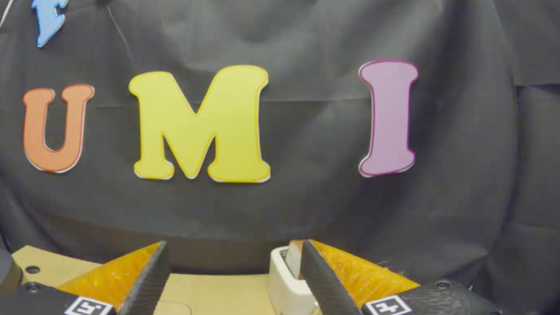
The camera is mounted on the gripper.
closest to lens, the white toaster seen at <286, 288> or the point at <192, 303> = white toaster seen at <286, 288>
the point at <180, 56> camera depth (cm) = 58.7
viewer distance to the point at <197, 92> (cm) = 59.5
